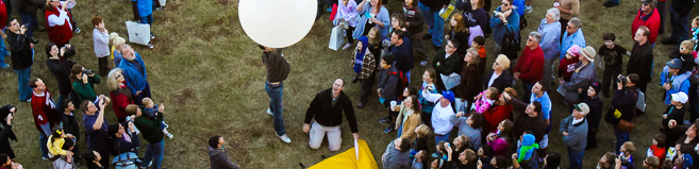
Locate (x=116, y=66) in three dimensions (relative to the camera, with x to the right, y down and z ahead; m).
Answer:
(-3.08, -0.24, 10.82)

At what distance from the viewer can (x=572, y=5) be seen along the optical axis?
11582mm

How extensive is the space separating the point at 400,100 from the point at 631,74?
306 centimetres

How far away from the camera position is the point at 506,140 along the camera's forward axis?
9.43m

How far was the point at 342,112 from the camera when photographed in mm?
10491

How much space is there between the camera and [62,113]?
1019cm

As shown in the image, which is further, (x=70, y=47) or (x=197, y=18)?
(x=197, y=18)

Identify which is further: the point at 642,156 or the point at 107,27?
the point at 107,27

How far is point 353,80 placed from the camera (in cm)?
1195

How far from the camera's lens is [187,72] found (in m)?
12.1

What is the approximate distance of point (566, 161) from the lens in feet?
34.7

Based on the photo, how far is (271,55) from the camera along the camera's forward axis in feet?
33.0

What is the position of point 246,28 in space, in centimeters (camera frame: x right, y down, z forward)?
(-113, -62, 890)

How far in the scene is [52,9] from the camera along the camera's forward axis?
1123 centimetres

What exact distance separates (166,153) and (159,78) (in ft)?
5.45

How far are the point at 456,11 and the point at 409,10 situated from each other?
1.84m

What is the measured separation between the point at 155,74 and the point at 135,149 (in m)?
2.28

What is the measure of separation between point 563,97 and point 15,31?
7.46m

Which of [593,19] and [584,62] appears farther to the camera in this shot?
[593,19]

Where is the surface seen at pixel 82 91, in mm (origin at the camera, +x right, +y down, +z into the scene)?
(-3401, 95, 10449)

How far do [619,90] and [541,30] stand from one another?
1.64 m
